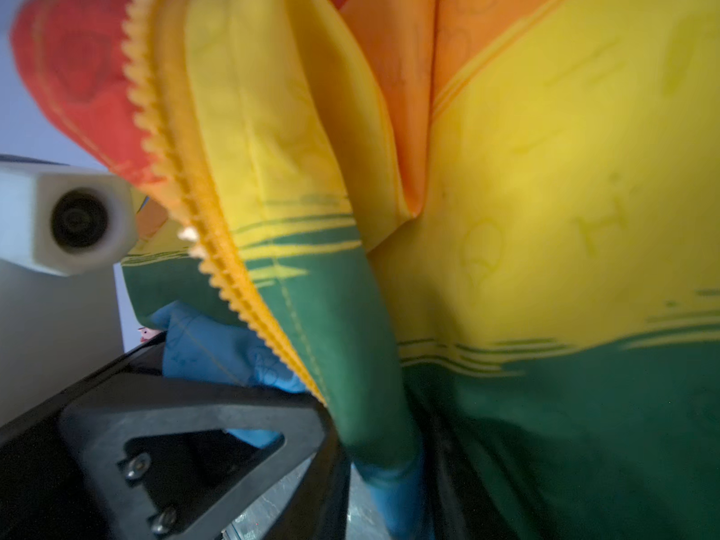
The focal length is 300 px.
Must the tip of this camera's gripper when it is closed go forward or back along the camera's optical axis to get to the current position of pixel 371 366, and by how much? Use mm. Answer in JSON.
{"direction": "back", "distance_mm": 30}

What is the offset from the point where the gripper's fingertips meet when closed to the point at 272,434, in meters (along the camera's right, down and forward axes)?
(-0.038, 0.006, 0.015)

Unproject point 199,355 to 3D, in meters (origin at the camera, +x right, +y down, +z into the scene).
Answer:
(-0.057, 0.029, 0.117)

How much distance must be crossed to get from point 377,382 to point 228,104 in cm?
5.7

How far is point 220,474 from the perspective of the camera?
125mm

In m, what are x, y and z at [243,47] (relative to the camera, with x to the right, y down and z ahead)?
(-0.018, -0.034, 0.050)

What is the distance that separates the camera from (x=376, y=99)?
60mm

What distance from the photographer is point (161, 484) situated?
0.111m

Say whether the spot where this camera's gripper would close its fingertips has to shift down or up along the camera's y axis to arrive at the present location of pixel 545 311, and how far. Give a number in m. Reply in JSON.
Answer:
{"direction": "up", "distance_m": 0.040}

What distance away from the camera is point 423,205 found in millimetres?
73

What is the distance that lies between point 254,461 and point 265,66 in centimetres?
11.7

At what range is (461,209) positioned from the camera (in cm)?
6.3

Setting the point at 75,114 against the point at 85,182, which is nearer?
the point at 75,114

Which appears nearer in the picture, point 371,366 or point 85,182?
point 371,366

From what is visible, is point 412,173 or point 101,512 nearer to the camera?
point 412,173

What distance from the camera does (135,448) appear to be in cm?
10.5

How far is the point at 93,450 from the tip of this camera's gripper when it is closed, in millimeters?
88

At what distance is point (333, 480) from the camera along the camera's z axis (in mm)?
74

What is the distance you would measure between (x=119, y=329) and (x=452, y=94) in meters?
0.131

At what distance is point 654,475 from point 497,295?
0.041m

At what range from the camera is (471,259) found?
6.3 centimetres

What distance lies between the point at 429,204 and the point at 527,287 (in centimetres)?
2.8

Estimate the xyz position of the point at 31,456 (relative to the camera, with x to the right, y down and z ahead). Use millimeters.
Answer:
(-90, 48, 95)

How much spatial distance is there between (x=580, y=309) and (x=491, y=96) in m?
0.041

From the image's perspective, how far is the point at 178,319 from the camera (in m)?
0.126
